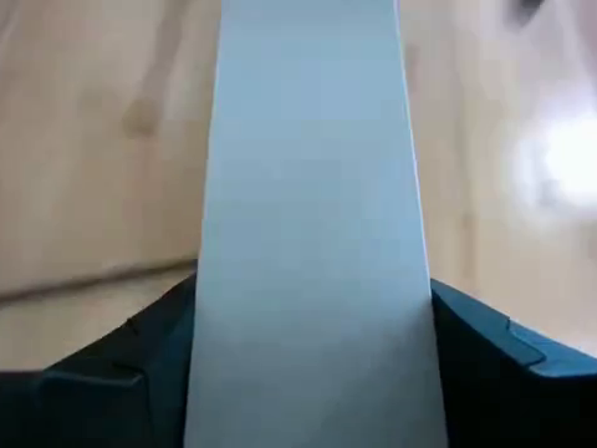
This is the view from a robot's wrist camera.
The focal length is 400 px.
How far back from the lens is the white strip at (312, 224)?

about 3.4 inches

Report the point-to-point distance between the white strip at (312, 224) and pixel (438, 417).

about 1.7 inches

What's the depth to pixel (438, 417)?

about 3.0 inches

